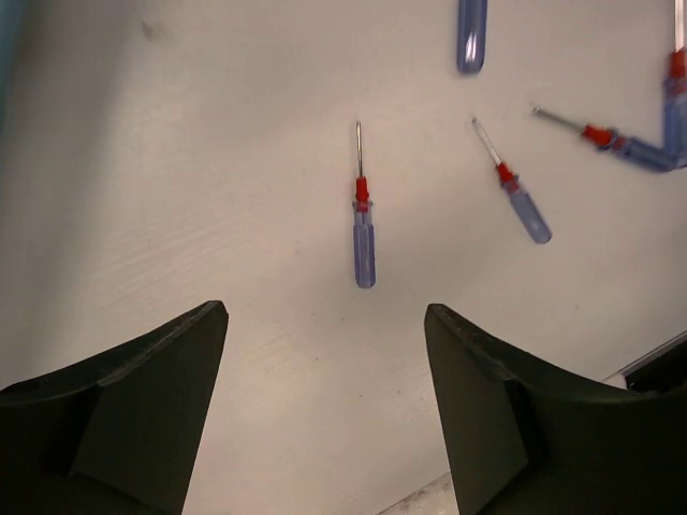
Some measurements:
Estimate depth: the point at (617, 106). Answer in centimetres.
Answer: 36.5 centimetres, roughly.
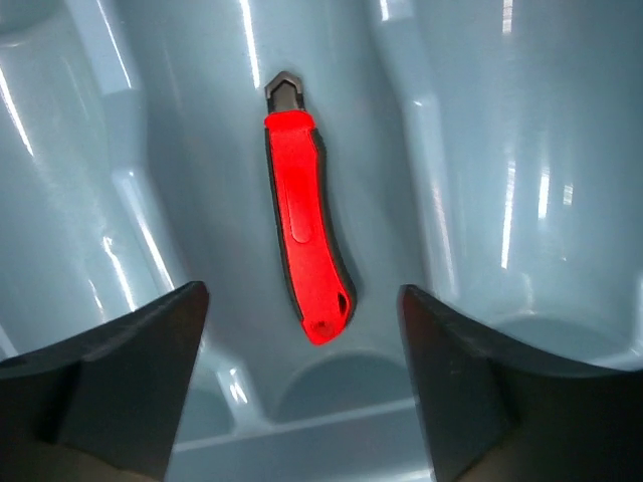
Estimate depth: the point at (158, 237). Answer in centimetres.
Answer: 16.3 centimetres, roughly.
